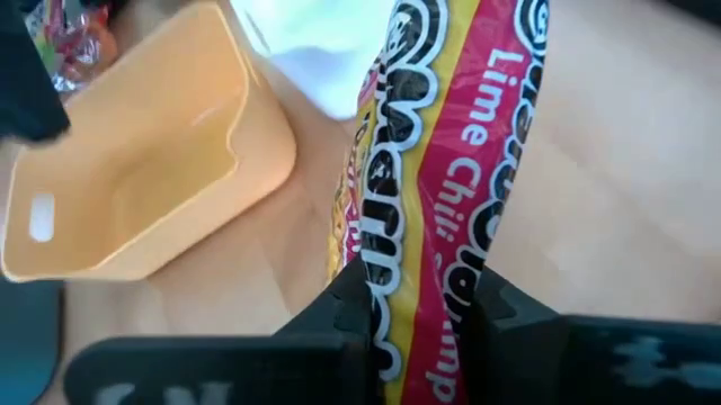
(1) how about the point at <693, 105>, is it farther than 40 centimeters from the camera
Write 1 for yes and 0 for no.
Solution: 0
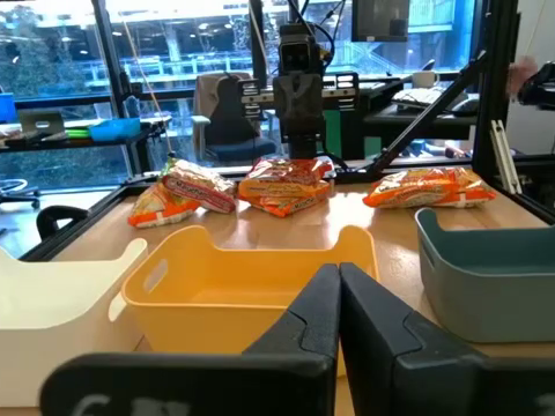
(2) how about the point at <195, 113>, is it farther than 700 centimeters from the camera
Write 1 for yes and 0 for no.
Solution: 0
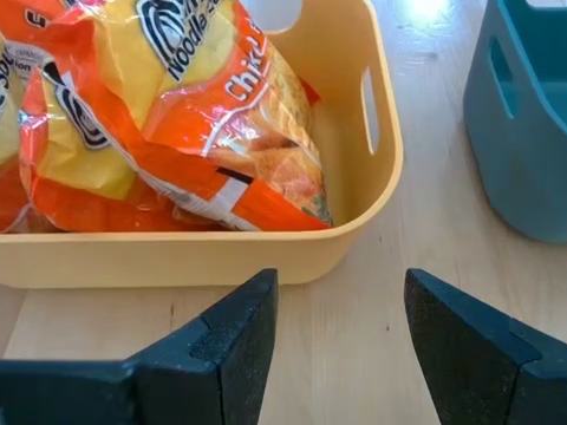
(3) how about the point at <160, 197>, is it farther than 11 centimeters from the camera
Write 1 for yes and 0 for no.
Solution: 1
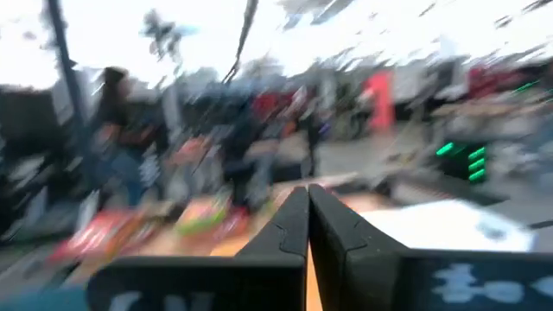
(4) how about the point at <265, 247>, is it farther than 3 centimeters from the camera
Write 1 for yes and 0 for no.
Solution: 1
